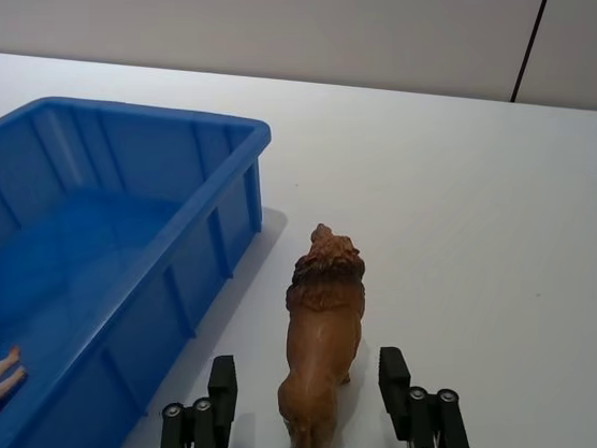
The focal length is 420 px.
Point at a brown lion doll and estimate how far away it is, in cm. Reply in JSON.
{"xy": [321, 334], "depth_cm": 16.5}
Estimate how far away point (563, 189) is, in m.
0.325
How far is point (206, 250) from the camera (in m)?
0.222
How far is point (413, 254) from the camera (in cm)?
27.9
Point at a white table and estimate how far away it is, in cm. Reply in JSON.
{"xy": [491, 193], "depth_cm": 32.6}
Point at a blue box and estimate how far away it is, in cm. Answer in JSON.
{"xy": [148, 111], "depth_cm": 28.1}
